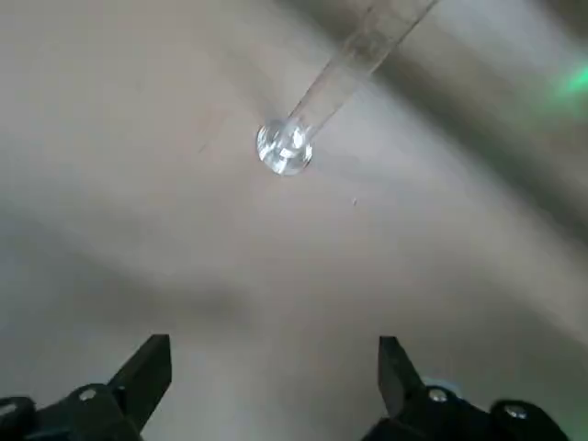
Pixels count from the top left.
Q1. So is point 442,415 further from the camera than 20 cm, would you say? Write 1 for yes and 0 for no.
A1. 0

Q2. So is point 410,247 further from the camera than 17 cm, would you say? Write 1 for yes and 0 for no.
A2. 1

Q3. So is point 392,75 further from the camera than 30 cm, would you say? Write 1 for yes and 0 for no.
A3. 1

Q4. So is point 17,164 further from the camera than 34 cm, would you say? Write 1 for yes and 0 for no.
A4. 0

